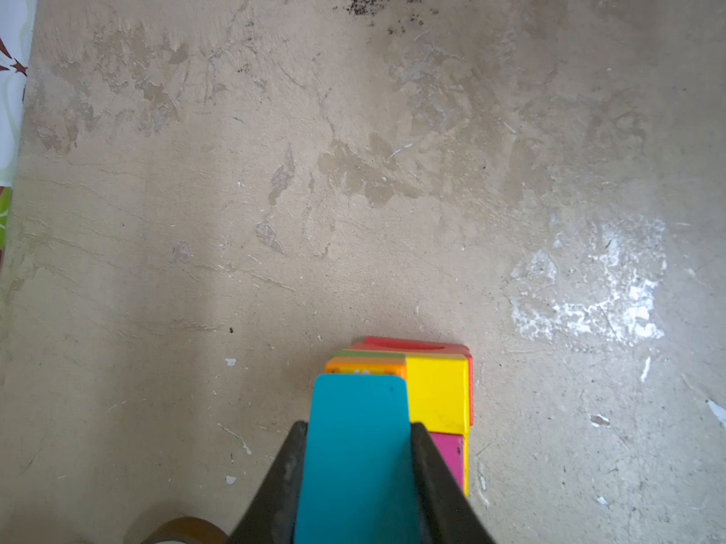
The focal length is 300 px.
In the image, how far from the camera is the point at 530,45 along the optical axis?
19.6 cm

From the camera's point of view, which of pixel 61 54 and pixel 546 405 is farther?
pixel 61 54

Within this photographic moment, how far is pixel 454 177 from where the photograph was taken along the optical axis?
0.20 meters

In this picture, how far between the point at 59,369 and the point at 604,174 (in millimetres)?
407

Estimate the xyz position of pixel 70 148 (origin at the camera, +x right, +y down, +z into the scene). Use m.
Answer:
(-0.254, -0.100, 0.261)

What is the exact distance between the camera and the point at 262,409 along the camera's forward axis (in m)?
0.20

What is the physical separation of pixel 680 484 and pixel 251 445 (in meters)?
0.24

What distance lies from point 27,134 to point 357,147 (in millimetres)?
311

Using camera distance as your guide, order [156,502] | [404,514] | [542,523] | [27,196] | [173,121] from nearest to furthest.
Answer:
1. [404,514]
2. [542,523]
3. [156,502]
4. [173,121]
5. [27,196]

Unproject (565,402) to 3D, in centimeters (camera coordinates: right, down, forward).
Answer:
(11.3, 6.8, 17.4)

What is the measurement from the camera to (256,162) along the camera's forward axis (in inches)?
8.84

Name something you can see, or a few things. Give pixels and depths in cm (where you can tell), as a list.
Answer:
- teal block [360,448]: 8.5 cm
- yellow block [438,395]: 13.0 cm
- brown tape roll [183,531]

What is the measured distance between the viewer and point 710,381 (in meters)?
0.16

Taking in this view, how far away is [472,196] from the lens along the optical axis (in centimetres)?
19.3

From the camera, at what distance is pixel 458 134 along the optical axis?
0.20 metres

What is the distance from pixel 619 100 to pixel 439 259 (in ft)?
0.45

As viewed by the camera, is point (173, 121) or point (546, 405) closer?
point (546, 405)

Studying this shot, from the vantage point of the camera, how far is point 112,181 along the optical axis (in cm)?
24.9
